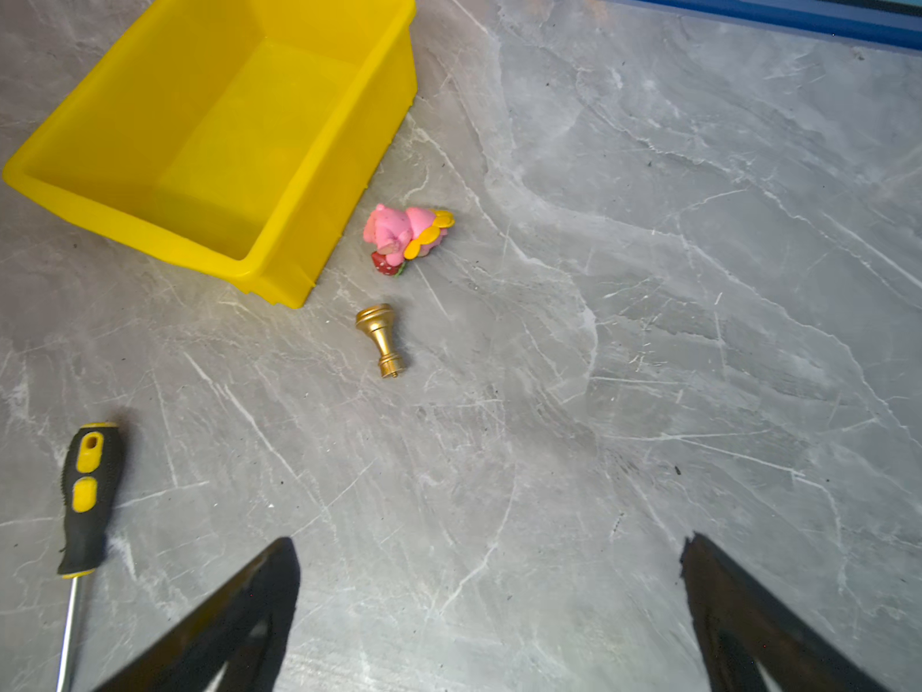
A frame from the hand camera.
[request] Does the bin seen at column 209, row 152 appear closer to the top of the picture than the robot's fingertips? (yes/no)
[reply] yes
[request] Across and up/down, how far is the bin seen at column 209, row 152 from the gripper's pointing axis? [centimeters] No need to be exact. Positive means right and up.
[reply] (-24, 7)
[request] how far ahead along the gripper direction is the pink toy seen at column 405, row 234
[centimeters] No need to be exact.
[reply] 22
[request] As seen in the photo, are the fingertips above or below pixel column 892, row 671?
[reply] above
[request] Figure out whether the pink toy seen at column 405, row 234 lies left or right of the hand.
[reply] left
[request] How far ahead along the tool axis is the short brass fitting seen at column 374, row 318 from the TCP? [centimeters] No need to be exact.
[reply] 18
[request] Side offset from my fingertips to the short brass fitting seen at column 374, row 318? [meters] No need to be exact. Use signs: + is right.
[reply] -0.08
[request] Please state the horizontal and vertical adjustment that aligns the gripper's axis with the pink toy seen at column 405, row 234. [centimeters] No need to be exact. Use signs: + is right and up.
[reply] (-6, 2)
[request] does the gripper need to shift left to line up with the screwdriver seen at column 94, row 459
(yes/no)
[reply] yes
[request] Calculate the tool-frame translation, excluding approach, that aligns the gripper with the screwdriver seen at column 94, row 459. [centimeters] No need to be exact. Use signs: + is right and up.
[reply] (-25, -9)
